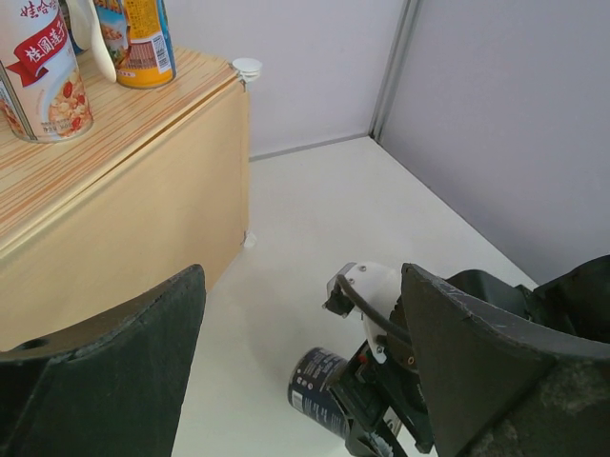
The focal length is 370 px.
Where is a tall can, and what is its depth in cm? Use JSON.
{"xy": [134, 24], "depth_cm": 34.7}
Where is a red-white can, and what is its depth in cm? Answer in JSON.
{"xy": [45, 104], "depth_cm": 29.0}
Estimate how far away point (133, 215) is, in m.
0.329
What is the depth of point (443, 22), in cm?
75.1
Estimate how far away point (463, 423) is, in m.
0.091
